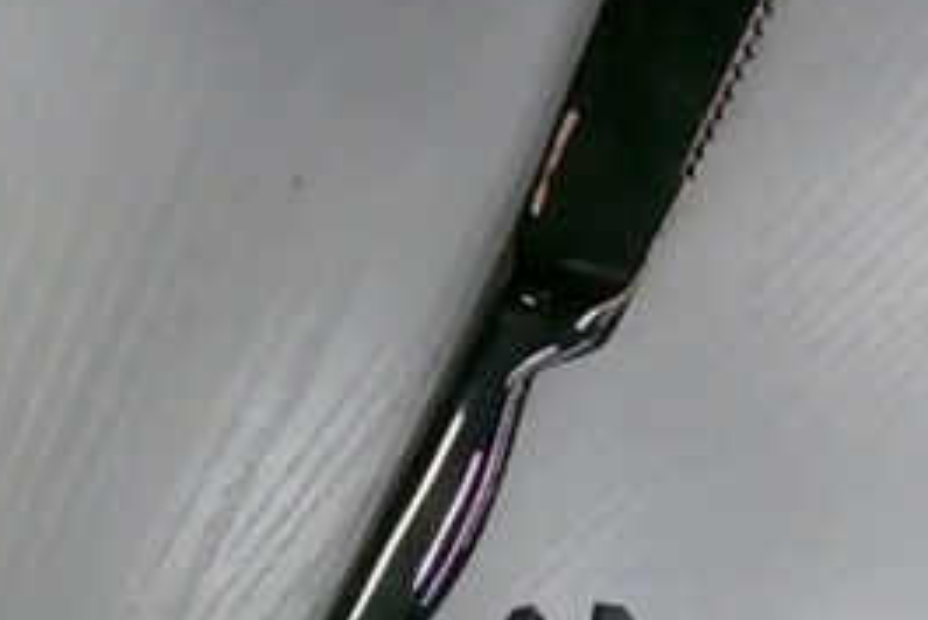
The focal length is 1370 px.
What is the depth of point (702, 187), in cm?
18.0
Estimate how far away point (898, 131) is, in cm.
17.2
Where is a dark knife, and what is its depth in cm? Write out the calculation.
Location: (681, 19)
Opposite edges: (554, 127), (685, 185)
Size in the image = √((685 - 554)² + (185 - 127)²) = 143 px
True size ≈ 1.8 cm
Distance = focal length × true size / size in the image = 1370 × 1.8 / 143 = 17.2 cm
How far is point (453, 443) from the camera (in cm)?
21.5
